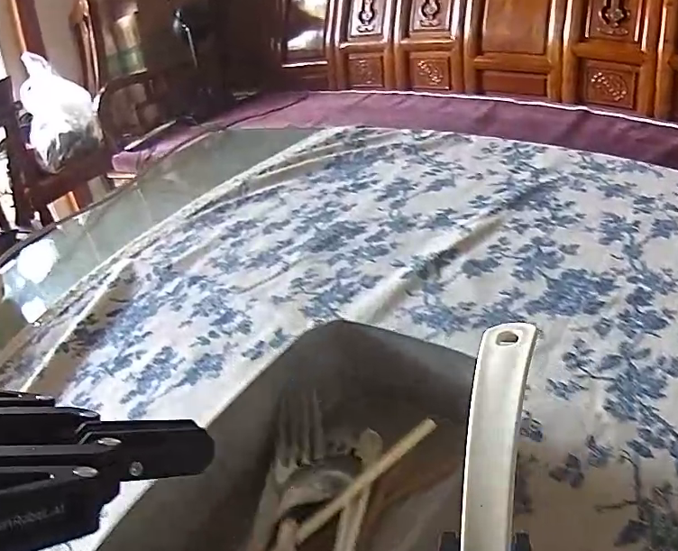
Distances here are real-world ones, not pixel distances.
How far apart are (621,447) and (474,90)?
4.122 feet

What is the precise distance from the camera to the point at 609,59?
1.09 metres

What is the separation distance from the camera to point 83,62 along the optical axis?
6.035 ft

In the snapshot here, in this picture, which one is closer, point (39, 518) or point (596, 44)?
point (39, 518)

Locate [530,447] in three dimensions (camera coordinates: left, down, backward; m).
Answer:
(-0.097, 0.087, -0.261)

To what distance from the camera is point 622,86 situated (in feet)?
3.56

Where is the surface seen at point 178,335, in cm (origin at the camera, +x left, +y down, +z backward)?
(13.0, 4.2, -43.6)

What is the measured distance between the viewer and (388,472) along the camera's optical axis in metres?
0.27

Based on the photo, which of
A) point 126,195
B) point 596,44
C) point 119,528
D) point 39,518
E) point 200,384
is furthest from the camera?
point 596,44

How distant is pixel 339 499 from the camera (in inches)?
9.74

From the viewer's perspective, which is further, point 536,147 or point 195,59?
point 195,59

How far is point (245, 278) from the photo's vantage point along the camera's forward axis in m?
0.49

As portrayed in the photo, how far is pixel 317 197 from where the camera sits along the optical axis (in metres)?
0.60

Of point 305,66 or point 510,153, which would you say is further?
point 305,66

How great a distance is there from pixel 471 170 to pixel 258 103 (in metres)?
1.25

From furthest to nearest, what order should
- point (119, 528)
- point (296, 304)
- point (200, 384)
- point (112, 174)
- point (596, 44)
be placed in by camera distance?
point (112, 174), point (596, 44), point (296, 304), point (200, 384), point (119, 528)

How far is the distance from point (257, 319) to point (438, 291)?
13.8 cm

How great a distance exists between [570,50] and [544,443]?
45.32 inches

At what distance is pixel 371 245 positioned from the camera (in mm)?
482

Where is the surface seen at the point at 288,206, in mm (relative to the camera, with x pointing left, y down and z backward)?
(57, -76, -602)

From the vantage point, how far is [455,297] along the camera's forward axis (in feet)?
1.28

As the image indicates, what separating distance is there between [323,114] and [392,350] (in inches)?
46.74

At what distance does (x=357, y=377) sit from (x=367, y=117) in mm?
1055
